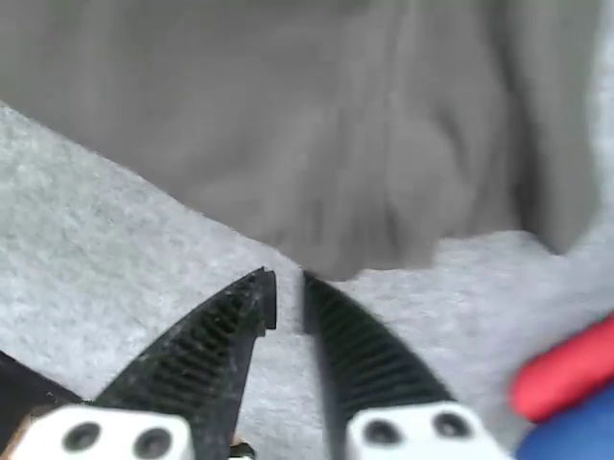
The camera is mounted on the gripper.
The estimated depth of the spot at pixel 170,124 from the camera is 15.7cm.
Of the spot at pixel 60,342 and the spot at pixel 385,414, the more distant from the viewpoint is the spot at pixel 60,342.
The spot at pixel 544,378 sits 19.1cm from the camera.
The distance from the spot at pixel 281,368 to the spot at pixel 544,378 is 12.2cm.
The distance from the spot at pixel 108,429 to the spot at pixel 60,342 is 18.8cm.
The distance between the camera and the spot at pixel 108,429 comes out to 7.3cm.
